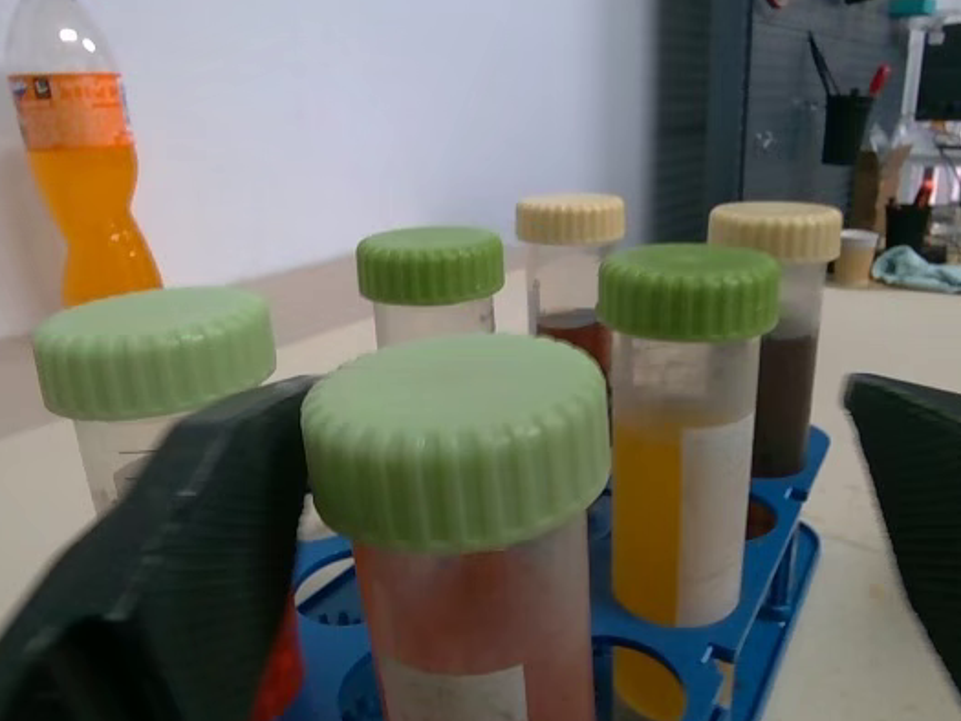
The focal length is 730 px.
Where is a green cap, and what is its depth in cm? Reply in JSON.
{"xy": [464, 443], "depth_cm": 7.0}
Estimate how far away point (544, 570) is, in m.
0.080
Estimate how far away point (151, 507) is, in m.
0.063
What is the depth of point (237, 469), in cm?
7.2
